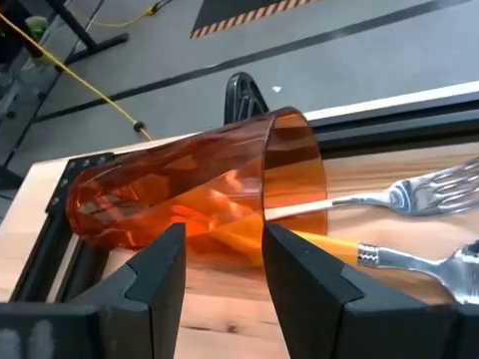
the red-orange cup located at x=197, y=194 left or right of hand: left
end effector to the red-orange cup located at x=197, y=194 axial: 4.2 cm
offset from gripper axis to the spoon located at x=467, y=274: right 11.5 cm and down 3.6 cm
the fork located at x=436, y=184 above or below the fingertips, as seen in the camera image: above
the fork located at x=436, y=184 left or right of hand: right
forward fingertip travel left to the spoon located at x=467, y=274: 2.9 cm
